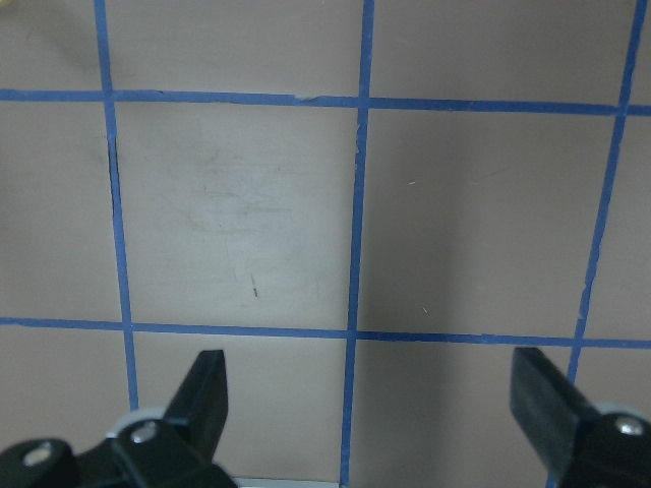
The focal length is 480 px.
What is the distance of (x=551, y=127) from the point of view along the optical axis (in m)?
0.444

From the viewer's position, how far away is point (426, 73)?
1.423 feet

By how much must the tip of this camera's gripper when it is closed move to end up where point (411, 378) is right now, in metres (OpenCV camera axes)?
(0.073, 0.110, 0.361)

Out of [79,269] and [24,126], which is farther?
[79,269]

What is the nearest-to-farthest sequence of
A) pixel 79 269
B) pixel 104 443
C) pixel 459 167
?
pixel 104 443, pixel 459 167, pixel 79 269

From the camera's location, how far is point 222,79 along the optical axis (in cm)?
43.9

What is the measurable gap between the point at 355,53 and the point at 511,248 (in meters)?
0.242

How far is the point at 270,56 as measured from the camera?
43.3cm

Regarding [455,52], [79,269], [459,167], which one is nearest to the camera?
[455,52]

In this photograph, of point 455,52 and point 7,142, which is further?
point 7,142

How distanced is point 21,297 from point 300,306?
0.971ft

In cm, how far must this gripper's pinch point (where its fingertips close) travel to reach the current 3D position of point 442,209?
33.1

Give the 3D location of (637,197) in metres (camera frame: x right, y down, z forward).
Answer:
(0.295, -0.043, 0.461)

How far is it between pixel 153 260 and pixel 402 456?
0.354 m

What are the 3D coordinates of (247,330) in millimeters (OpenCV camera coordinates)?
(-92, 95, 508)

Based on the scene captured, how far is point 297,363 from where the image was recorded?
1.698ft

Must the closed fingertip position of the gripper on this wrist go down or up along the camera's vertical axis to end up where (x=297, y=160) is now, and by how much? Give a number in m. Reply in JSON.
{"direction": "up", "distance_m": 0.118}

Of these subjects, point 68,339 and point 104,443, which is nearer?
point 104,443

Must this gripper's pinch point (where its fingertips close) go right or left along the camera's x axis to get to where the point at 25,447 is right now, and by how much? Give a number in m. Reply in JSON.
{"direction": "left", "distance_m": 0.072}

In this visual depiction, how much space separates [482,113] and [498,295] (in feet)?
0.605

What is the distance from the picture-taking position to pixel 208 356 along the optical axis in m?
0.138

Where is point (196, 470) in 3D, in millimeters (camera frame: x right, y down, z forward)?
(-23, 39, 81)

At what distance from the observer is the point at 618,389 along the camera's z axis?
0.518 meters

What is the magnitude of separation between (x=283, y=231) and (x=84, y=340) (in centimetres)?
25.1

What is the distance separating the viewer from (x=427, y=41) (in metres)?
0.426

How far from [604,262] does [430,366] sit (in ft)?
0.677

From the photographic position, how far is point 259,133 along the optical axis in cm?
45.2
